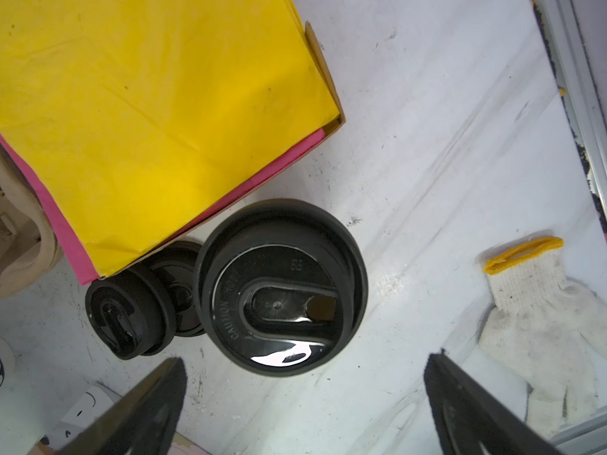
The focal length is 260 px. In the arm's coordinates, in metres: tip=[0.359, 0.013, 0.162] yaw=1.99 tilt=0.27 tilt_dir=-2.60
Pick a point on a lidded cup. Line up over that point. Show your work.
Lidded cup: at (281, 289)
Going straight down, the gripper lands at: (306, 325)
Gap right in the image ≈ -0.012 m
Gap up in the image ≈ 0.017 m
Image right, in the arm's axes = (cos(yaw), sin(yaw)) = (cos(1.99), sin(1.99)) = (-0.407, 0.913)
Image up, in the arm's axes = (-sin(yaw), cos(yaw)) = (-0.913, -0.407)
Move = gap right × image right + gap up × image up = -0.012 × (-0.407, 0.913) + 0.017 × (-0.913, -0.407) = (-0.011, -0.018) m
Goal = tip + move = (0.359, 0.013) + (-0.011, -0.018) = (0.348, -0.005) m
Distance to move = √((-0.011)² + (-0.018)²) = 0.021 m
Lined up already (within 0.02 m)? 0.021 ≥ 0.02, so no
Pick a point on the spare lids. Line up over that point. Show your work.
Spare lids: at (140, 314)
Going straight down, the gripper lands at: (306, 325)
Gap right in the image ≈ -0.139 m
Gap up in the image ≈ -0.041 m, ignoring height (the point only appears above the landing spot because of the viewpoint)
Image right, in the arm's axes = (cos(yaw), sin(yaw)) = (cos(1.99), sin(1.99)) = (-0.407, 0.913)
Image up, in the arm's axes = (-sin(yaw), cos(yaw)) = (-0.913, -0.407)
Move = gap right × image right + gap up × image up = -0.139 × (-0.407, 0.913) + (-0.041) × (-0.913, -0.407) = (0.094, -0.110) m
Goal = tip + move = (0.359, 0.013) + (0.094, -0.110) = (0.453, -0.097) m
Distance to move = √(0.094² + (-0.110)²) = 0.145 m
Lined up already (within 0.02 m)? 0.145 ≥ 0.02, so no
